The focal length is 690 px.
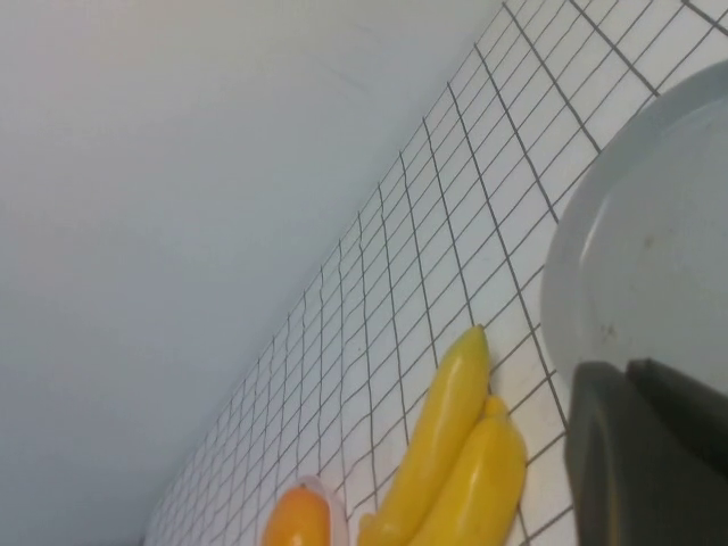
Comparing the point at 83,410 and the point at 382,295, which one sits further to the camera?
the point at 83,410

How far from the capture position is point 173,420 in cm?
106.2

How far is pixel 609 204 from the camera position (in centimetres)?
41.8

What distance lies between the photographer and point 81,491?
113.5cm

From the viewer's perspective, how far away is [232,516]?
0.819 m

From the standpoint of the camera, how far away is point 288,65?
724mm

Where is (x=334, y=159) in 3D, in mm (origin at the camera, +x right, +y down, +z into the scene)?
(-31, -149, 802)

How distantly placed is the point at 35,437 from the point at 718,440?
43.43 inches

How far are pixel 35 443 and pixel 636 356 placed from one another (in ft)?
3.131

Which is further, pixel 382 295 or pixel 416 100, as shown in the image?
pixel 416 100

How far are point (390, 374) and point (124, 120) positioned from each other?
0.403 metres

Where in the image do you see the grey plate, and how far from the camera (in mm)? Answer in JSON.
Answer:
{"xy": [637, 262], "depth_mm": 379}

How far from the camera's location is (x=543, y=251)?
1.538ft

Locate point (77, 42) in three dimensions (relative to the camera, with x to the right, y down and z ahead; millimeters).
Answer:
(-278, -241, 684)

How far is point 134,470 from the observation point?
1.121 m

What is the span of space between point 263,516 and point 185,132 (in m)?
0.422

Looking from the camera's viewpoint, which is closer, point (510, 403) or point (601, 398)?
point (601, 398)

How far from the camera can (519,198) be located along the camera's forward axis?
0.526 metres
